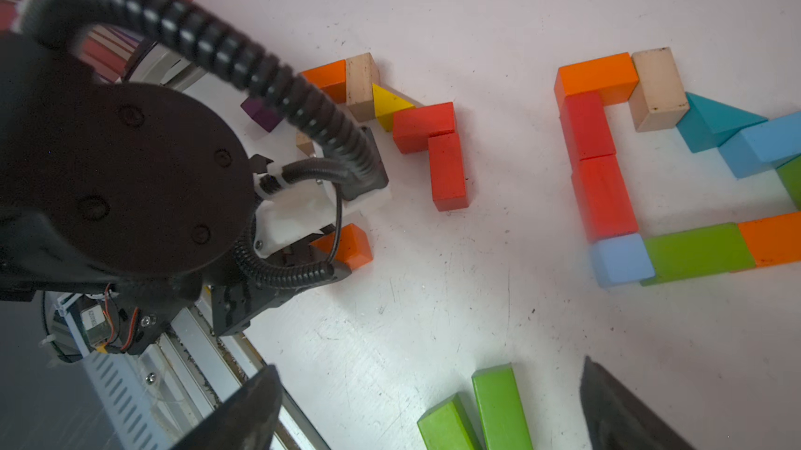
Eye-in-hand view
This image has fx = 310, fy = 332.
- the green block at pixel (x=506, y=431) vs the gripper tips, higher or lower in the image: lower
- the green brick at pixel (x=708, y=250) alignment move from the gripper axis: 19.1cm right and 3.9cm down
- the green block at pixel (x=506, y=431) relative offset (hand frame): 4.7cm right, 13.7cm down and 6.4cm forward
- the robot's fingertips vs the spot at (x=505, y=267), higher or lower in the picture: lower
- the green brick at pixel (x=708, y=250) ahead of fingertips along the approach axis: 12.3cm
